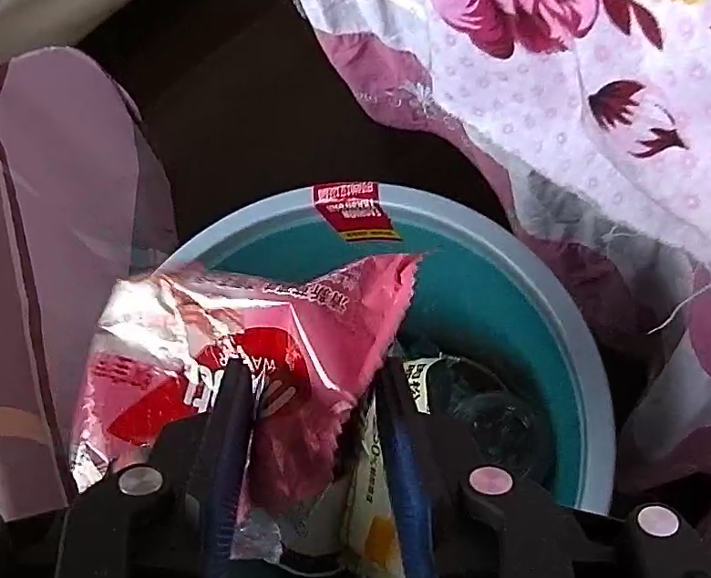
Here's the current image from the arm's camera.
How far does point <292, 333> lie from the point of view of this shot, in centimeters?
11.1 centimeters

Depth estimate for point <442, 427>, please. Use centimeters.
9.7 centimeters

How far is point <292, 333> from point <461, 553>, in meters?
0.056 meters

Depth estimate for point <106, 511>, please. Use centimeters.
6.8 centimeters

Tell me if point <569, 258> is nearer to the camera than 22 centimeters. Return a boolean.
False

